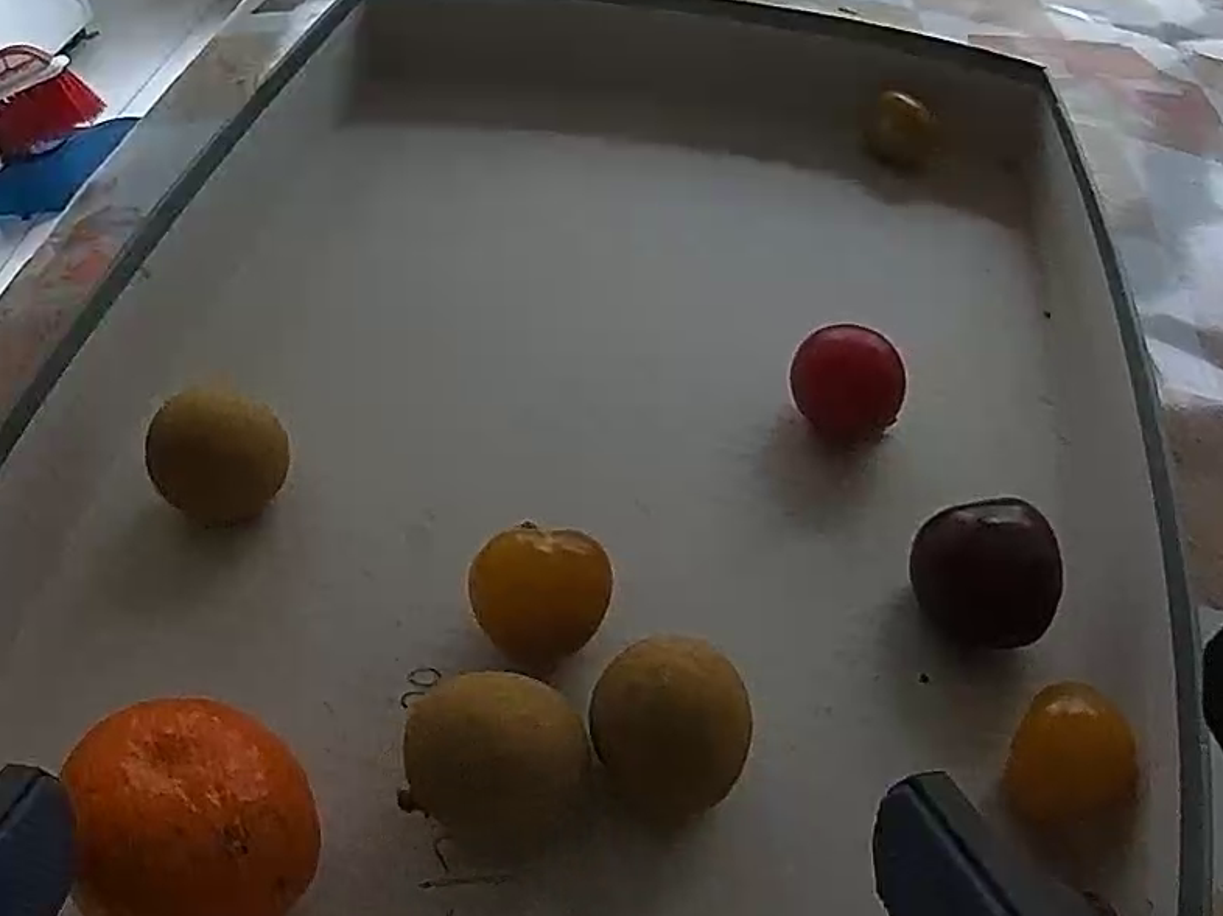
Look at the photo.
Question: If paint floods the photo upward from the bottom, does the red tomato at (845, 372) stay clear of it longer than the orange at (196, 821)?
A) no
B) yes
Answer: B

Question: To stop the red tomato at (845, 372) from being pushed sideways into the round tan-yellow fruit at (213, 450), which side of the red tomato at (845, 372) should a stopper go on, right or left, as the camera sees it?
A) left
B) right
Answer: A

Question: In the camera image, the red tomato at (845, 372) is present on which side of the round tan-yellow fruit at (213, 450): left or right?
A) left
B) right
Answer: B

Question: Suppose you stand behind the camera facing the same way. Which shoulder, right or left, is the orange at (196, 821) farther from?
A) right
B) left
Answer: A

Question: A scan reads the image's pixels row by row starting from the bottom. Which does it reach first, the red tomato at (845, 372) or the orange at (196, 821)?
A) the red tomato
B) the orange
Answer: B

